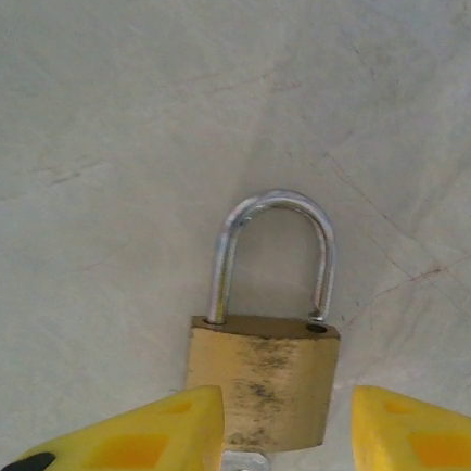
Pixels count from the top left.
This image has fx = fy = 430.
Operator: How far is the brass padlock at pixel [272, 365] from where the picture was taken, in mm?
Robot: It's roughly 129 millimetres from the lens.
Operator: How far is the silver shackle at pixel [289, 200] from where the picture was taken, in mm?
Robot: It's roughly 140 millimetres from the lens.
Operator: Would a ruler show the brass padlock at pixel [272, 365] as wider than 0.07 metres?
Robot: No
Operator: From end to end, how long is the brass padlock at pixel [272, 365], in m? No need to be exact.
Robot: Estimated 0.08 metres.
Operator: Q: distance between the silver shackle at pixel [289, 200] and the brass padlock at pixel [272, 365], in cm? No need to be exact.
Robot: I'd say 5 centimetres.
